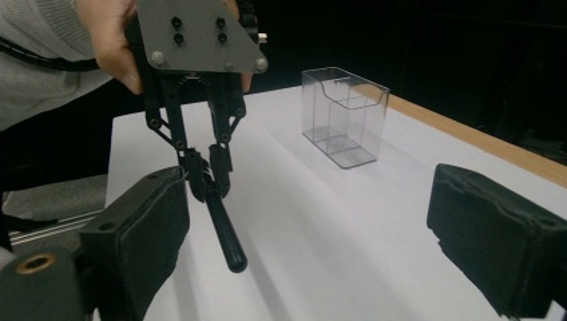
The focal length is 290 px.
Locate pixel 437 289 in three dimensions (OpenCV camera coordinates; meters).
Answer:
(0.126, 0.106, 0.236)

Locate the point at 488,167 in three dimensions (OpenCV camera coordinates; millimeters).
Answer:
(274, 10, 384)

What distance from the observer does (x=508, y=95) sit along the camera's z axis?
1.35 m

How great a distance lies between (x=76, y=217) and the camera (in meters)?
1.31

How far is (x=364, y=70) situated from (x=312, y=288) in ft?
4.62

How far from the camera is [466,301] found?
0.23m

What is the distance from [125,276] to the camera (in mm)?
59

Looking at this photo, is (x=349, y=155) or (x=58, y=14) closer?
(x=58, y=14)

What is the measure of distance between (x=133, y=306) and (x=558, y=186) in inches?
18.21

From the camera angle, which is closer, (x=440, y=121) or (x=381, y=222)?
(x=381, y=222)

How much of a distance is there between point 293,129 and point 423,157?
0.20m

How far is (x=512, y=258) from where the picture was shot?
2.58 inches

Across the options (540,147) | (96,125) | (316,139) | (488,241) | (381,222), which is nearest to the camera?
(488,241)

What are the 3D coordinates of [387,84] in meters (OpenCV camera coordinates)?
(0.550, -0.398, 1.532)

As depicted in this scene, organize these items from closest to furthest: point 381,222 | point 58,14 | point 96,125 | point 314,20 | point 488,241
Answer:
point 488,241
point 58,14
point 381,222
point 314,20
point 96,125

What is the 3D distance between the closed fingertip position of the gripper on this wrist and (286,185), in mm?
249

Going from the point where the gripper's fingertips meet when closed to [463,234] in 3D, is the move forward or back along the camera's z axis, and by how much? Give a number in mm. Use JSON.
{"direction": "back", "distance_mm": 31}

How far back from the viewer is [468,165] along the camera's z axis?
391 mm

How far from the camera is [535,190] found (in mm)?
342

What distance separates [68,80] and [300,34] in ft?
3.67

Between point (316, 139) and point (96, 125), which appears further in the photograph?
point (96, 125)

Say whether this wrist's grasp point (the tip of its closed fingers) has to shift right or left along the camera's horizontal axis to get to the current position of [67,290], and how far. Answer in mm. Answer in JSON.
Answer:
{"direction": "left", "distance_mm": 44}

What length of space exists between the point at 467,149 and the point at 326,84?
0.23 metres

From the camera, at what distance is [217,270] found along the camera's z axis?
255 mm

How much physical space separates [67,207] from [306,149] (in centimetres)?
150.9

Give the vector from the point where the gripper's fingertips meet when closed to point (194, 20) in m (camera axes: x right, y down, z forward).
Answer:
(-0.053, -0.076, 0.031)

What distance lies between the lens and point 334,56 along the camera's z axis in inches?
54.30
